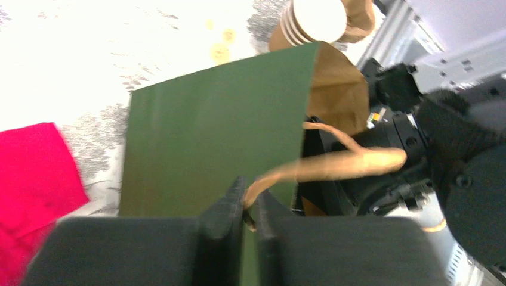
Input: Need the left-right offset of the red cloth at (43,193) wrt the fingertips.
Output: It comes to 0.271 metres left.
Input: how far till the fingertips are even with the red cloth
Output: Around 0.081 metres to go.
